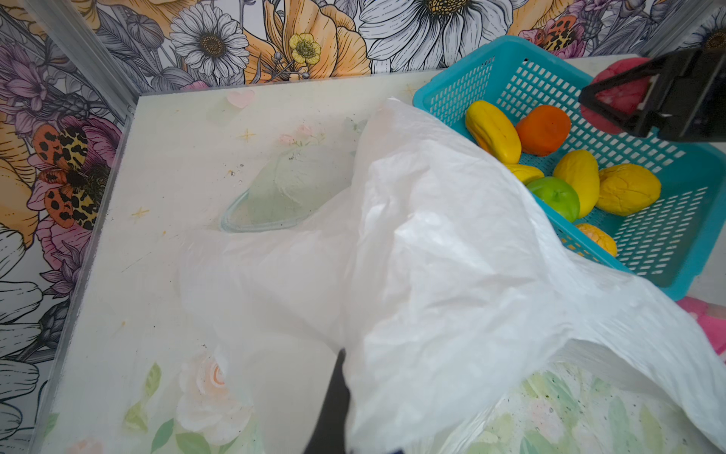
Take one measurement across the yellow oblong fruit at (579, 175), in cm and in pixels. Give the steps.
Physical size ≈ 8.1 cm
Opposite edges: (566, 154), (596, 203)
Size in the image = √((596 - 566)² + (203 - 154)²) = 57 px
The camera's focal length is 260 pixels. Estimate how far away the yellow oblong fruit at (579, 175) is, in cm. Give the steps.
Depth = focal length · physical size / size in the image = 260 · 8.1 / 57 = 36.9 cm
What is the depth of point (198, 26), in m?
0.44
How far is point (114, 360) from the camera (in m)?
0.30
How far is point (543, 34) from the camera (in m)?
0.56
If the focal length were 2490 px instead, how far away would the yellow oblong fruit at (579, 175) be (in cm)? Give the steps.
Depth = focal length · physical size / size in the image = 2490 · 8.1 / 57 = 353.8 cm
